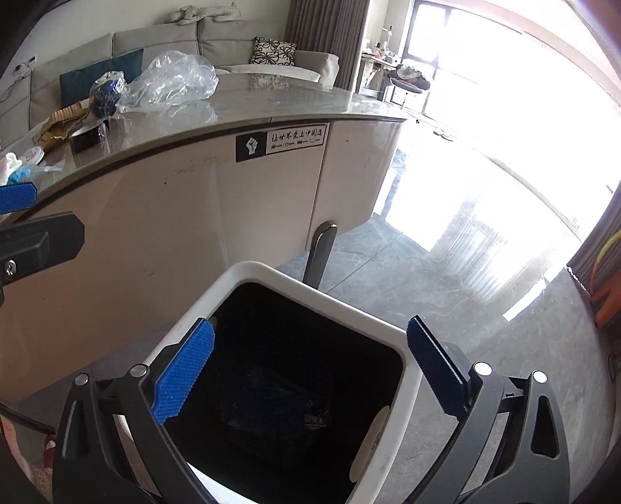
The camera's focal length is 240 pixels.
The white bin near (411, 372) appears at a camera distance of 17.2cm.
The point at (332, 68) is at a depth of 150.3cm.
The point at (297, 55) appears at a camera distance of 153.0cm.
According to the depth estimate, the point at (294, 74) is 136.5cm from the camera.
